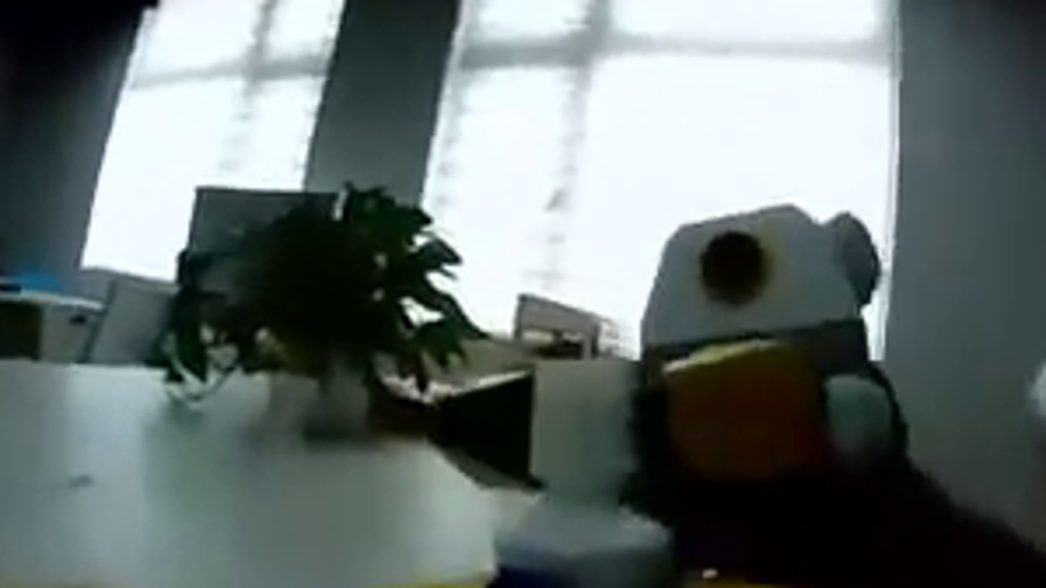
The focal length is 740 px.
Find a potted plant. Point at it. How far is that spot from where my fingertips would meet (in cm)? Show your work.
Where the fingertips would meet: at (537, 553), depth ≈ 12.4 cm
Potted plant: at (327, 299), depth ≈ 105.4 cm
Ahead = object depth - fingertip depth = 105.4 - 12.4 = 93.0 cm
Right of the fingertips ≈ -33.0 cm
Down from the fingertips ≈ -0.7 cm
Straight-line distance = sqrt(ahead^2 + right^2 + down^2) = sqrt(93.0^2 + (-33.0)^2 + (-0.7)^2) = 98.7 cm
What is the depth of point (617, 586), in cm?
9.3
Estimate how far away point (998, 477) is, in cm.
211.0
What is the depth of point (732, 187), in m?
2.71
